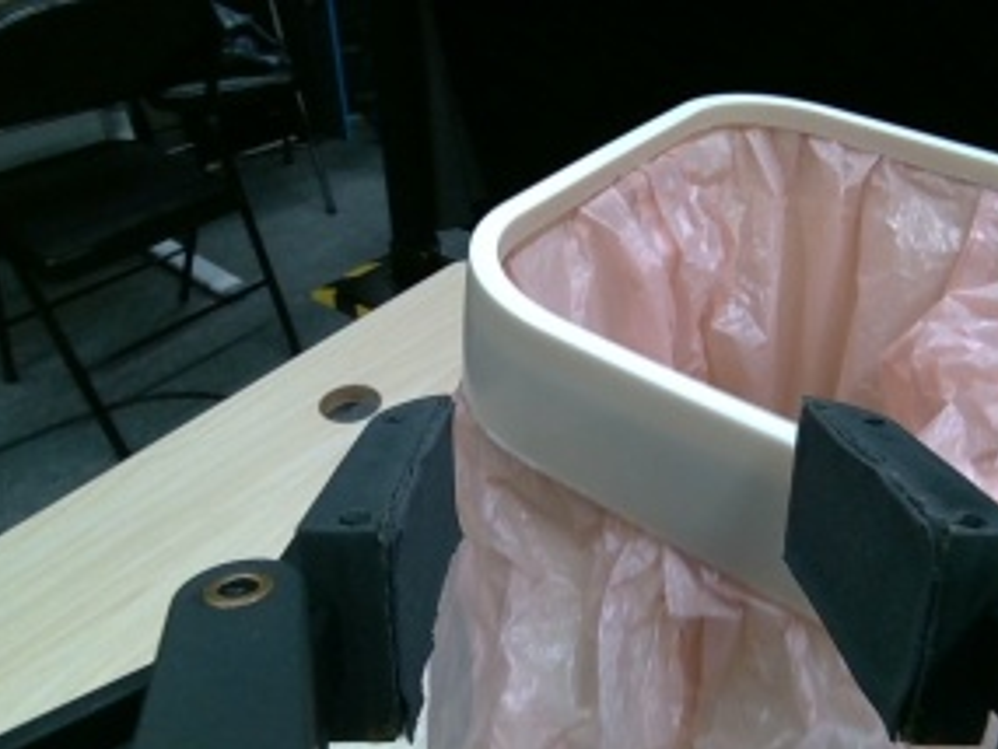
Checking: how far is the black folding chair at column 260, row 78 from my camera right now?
It's about 201.5 cm away.
